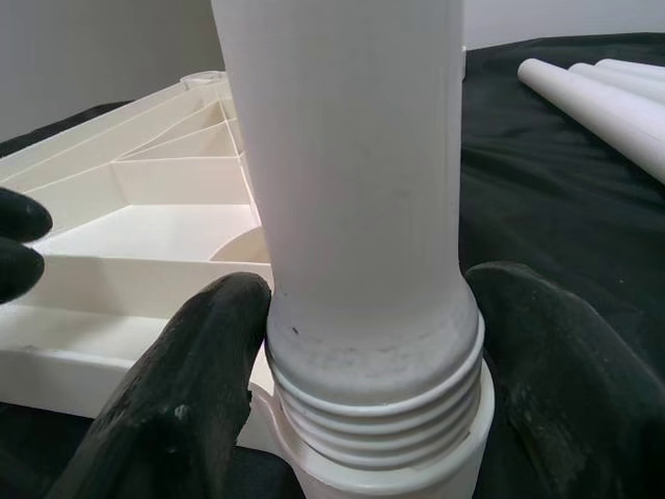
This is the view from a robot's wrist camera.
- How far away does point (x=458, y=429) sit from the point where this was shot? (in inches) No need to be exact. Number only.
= 3
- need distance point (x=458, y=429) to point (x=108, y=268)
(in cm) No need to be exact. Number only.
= 16
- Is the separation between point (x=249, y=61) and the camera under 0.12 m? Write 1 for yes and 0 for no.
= 1
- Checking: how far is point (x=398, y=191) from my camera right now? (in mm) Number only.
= 62
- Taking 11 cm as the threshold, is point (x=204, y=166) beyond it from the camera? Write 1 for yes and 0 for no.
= 1
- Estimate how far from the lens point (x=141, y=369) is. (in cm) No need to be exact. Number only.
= 6
